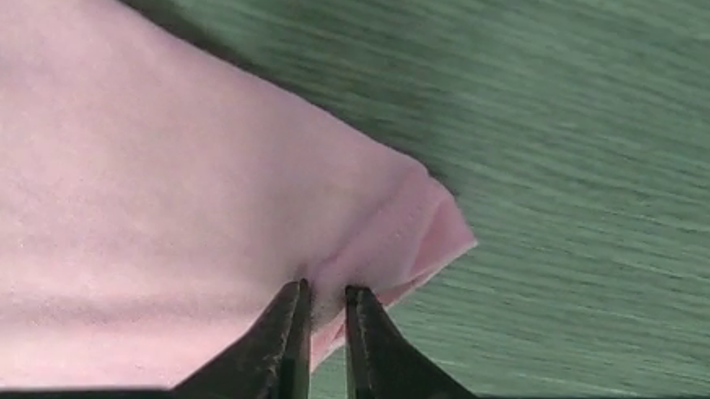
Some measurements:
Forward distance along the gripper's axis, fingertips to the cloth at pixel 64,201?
0.7 centimeters

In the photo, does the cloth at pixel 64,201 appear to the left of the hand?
yep

